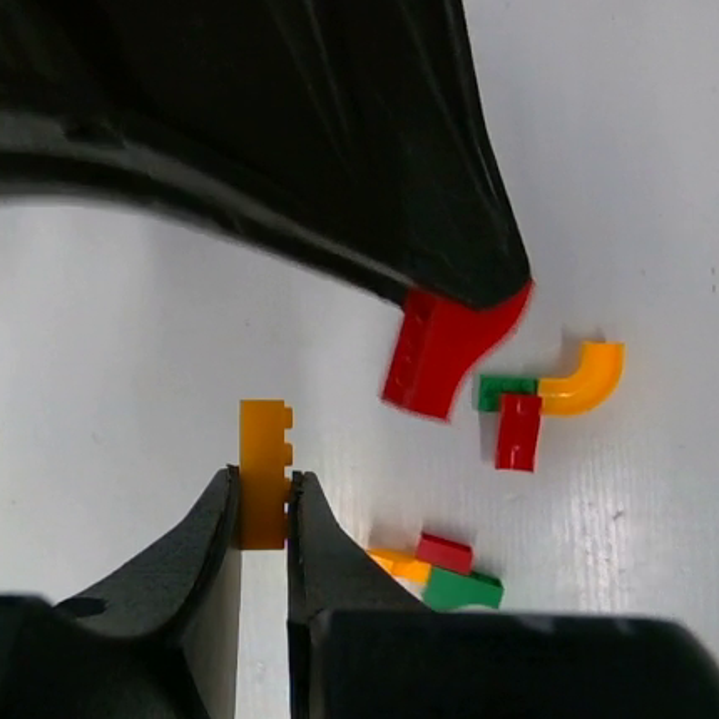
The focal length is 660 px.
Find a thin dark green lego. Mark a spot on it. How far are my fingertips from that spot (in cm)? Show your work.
Where the fingertips would meet: pixel (269, 483), depth: about 14.9 cm
Thin dark green lego: pixel (489, 392), depth: about 28.5 cm
Forward = object depth - fingertip depth = 28.5 - 14.9 = 13.6 cm
Right of the fingertips: about 9.0 cm
Down from the fingertips: about -2.4 cm
Total distance = sqrt(forward^2 + right^2 + down^2) = sqrt(13.6^2 + 9.0^2 + (-2.4)^2) = 16.5 cm
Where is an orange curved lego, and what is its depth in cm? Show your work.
Pixel: (574, 393)
Edge pixels: (544, 414), (623, 347)
Apparent size = sqrt((623 - 544)^2 + (414 - 347)^2) = 104 px
Real size: about 4.1 cm
Depth = focal length * real size / apparent size = 660 * 4.1 / 104 = 26.0 cm
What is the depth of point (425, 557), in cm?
28.4
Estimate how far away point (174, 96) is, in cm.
10.0
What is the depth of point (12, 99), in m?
0.09
